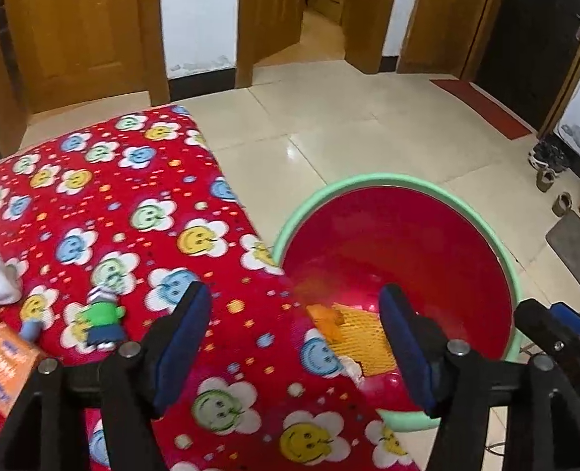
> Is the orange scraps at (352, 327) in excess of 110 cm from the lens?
No
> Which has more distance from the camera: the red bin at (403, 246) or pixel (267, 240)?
Pixel (267, 240)
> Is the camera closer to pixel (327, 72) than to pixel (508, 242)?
No
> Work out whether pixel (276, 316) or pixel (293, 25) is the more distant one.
Pixel (293, 25)
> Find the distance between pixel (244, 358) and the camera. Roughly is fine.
18 cm
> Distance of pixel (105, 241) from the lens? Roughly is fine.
22 cm
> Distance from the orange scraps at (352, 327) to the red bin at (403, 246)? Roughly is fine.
15 cm
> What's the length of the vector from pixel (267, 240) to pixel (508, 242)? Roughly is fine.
91 cm
